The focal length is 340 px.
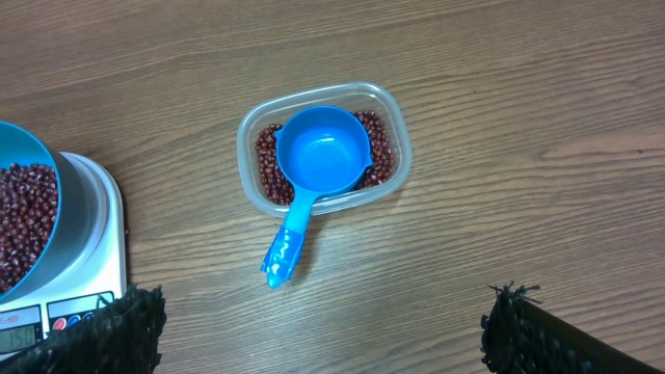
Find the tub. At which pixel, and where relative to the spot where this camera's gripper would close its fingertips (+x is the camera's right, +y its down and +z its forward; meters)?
(400, 156), offset (0.067, -0.062, 0.223)

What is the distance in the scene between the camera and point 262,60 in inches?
16.54

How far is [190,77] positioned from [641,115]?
542mm

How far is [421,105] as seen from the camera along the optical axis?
40.2 centimetres

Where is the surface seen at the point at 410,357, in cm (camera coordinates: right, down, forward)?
(8.2, 17.4, 33.8)

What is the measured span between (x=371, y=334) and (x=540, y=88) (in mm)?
347

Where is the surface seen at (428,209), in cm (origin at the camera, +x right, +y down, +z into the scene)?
(10.9, 2.6, 37.2)

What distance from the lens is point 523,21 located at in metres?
0.426

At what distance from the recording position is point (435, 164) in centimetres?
38.4

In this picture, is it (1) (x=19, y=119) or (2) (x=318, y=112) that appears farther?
(1) (x=19, y=119)

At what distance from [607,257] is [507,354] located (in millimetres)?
368

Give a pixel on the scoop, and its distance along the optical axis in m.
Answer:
(323, 156), 0.361 m

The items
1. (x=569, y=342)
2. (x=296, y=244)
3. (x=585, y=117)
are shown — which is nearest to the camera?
(x=569, y=342)

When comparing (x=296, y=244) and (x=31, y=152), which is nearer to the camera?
(x=296, y=244)

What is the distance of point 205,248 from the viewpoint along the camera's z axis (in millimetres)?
367

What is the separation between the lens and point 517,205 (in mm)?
371

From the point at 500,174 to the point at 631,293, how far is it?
0.177 meters

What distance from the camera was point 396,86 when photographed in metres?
0.408

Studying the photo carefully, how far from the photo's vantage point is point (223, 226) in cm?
37.3
